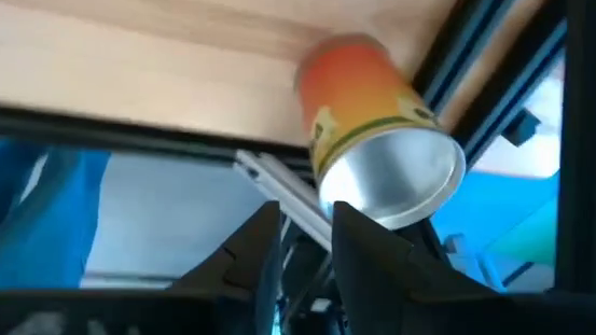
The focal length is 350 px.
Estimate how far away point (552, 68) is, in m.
0.22
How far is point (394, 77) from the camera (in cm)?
19.1
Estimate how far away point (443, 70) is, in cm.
21.7
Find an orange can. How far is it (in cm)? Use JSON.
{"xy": [378, 137], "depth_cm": 15.7}
